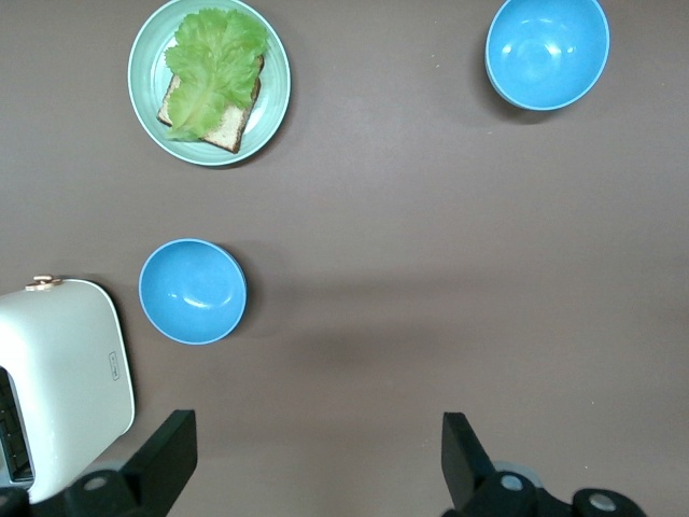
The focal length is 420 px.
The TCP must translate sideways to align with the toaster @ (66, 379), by 302 millimetres left.
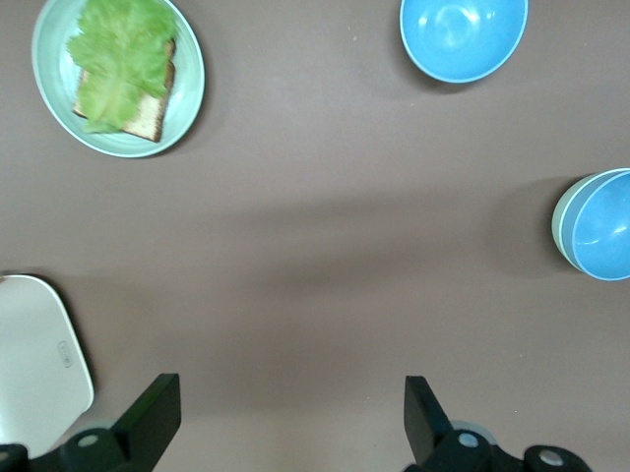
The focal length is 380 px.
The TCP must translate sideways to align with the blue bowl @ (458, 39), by 173 millimetres right.
